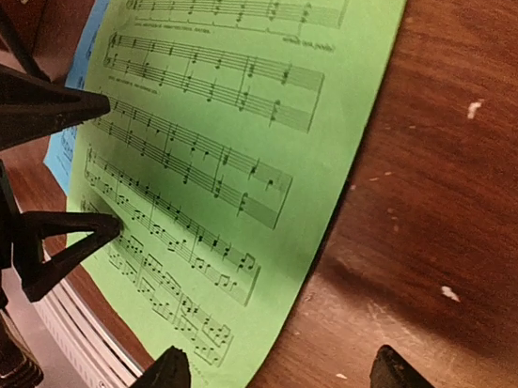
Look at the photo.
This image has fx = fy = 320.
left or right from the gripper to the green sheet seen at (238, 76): left
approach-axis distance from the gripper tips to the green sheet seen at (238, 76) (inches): 3.4
